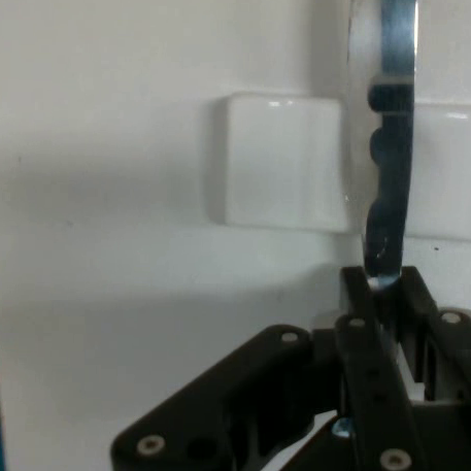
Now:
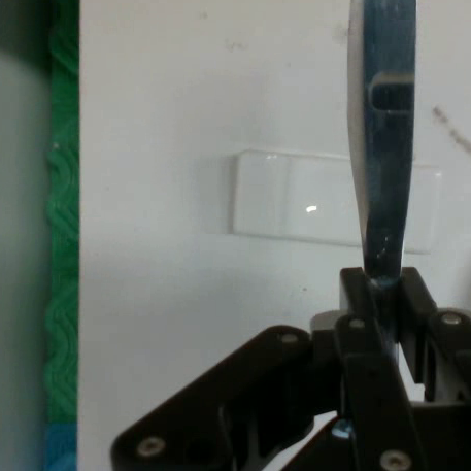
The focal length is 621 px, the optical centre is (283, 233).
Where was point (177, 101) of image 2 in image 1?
[121, 12]
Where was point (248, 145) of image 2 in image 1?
[241, 83]
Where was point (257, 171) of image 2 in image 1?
[259, 127]
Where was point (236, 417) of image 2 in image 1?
on the gripper
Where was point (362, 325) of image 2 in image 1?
on the gripper
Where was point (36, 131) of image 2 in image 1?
out of view
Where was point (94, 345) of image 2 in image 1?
[22, 399]
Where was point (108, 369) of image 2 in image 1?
[48, 432]
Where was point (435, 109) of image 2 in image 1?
out of view
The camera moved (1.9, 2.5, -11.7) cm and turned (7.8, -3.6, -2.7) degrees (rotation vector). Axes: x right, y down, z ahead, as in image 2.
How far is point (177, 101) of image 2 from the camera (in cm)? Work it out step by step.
Same point in image 1: (121, 12)
Lens distortion: small
With the camera's turn undone = (121, 12) rotated by (-7.8, 3.6, 2.7) degrees = (175, 100)
Disparity in x = 175 - 177 = -2 px, too small to triangulate
Depth by eye ≈ 33.4 cm
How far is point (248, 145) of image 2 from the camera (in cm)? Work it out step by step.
Same point in image 1: (241, 83)
Lens distortion: small
With the camera's turn undone = (241, 83) rotated by (-7.8, 3.6, 2.7) degrees = (286, 169)
Disparity in x = 286 - 248 = 38 px
Pixels from centre = 286 - 283 = 3 px
Depth = (focal length · move right - pixels from centre · move ahead) / disparity = (621 · 1.9 - 3 · (-11.7)) / 38 = (1179.9 - (-35.1)) / 38 = 1215 / 38 = 32.0 cm
